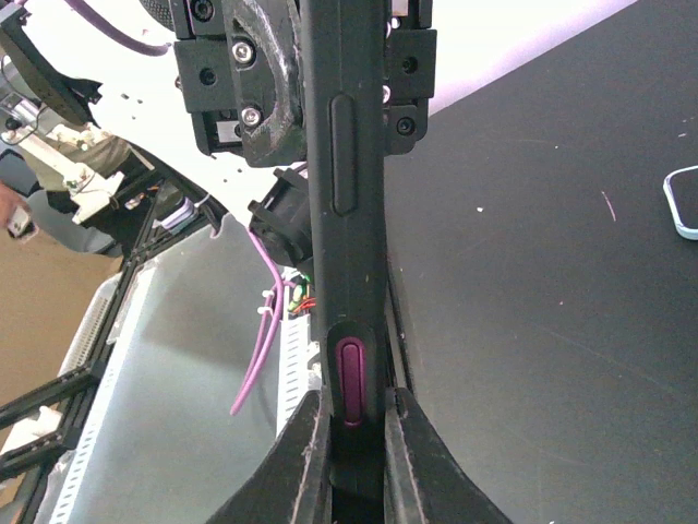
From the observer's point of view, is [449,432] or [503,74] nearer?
[449,432]

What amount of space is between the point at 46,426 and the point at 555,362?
2.540 feet

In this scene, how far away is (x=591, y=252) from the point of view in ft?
1.27

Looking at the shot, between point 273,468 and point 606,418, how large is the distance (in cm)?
32.5

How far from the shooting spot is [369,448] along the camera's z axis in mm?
83

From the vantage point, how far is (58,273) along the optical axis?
9.271 feet

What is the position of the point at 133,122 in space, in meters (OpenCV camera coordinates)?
(-0.207, -0.138, 0.415)

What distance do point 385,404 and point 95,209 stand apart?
146.5cm

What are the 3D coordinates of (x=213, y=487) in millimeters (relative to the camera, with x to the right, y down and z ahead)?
(-141, 239, 453)

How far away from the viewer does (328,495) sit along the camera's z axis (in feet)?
0.27

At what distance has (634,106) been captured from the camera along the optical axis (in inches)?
18.35

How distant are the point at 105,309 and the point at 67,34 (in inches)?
27.01

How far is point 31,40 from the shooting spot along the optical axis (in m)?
0.35

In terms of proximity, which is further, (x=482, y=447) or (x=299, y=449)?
(x=482, y=447)

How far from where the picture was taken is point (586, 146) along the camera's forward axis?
46.7cm

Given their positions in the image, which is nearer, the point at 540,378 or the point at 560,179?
the point at 540,378

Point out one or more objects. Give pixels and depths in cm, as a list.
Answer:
- pinkish-purple button (349, 380): 7.9 cm

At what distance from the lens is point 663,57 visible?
48.8 centimetres
